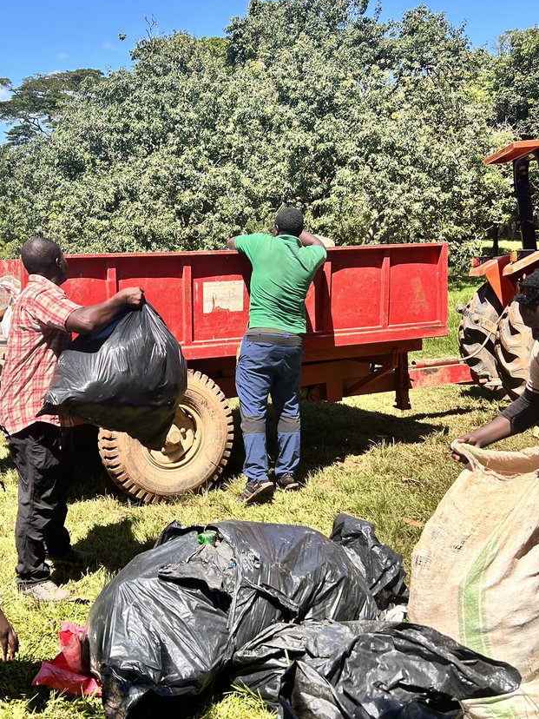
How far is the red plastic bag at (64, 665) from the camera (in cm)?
266.0
